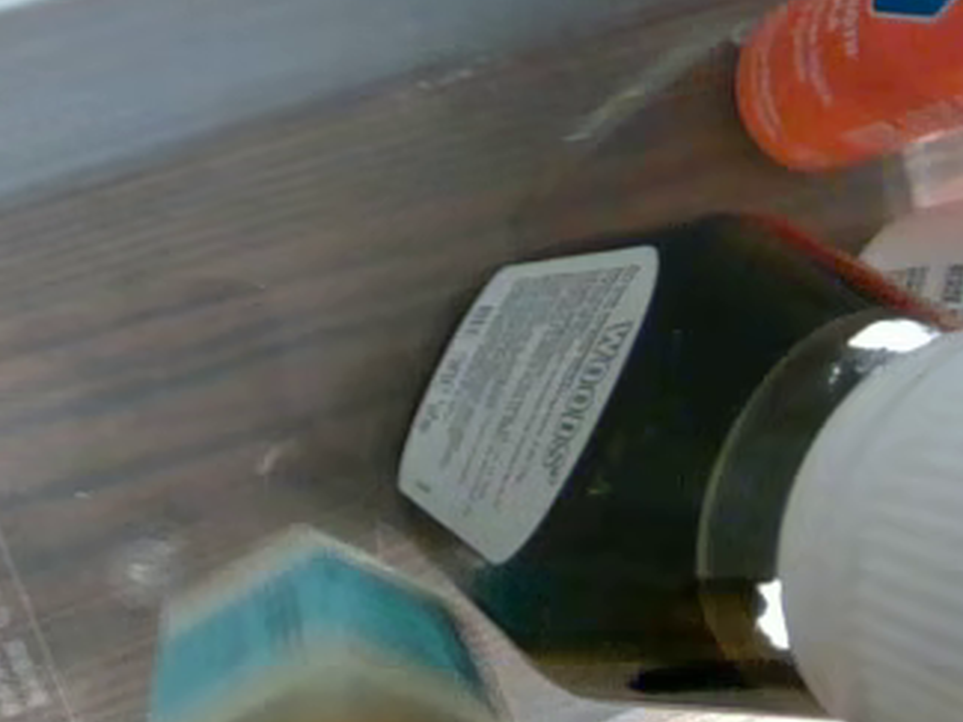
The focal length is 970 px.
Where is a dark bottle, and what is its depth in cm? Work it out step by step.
Location: (652, 363)
Edges: (574, 686), (725, 217)
Apparent size = √((725 - 574)² + (686 - 217)²) = 493 px
Actual size ≈ 5.1 cm
Distance = focal length × actual size / apparent size = 970 × 5.1 / 493 = 10.0 cm
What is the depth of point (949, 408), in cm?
6.1
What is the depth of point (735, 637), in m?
0.08
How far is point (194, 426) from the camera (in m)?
0.15
